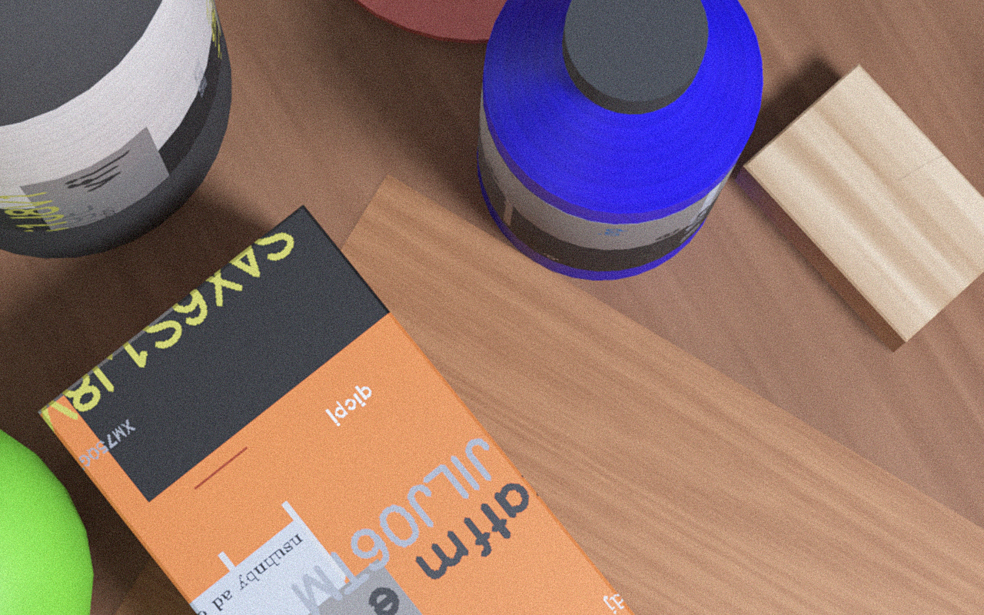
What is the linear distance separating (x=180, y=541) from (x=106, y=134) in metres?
0.098

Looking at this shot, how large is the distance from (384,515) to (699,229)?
12.8cm

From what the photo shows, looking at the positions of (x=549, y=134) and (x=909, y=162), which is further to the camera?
(x=909, y=162)

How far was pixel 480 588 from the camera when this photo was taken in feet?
2.167

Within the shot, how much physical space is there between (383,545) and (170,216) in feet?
0.399

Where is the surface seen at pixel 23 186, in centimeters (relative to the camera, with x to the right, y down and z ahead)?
(-10.3, -2.7, 64.0)

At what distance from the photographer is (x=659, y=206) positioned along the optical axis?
0.643 metres

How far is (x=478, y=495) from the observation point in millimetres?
664

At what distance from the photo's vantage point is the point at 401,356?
26.30 inches

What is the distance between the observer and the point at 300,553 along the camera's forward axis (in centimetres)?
66.1

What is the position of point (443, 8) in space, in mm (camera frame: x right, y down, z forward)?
(-12, -76, 742)

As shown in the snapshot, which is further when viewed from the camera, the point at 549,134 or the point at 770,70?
the point at 770,70

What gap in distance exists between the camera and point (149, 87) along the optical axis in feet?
2.032

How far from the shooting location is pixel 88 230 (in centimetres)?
70.4

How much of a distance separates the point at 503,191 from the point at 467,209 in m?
0.052

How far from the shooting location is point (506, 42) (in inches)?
25.25
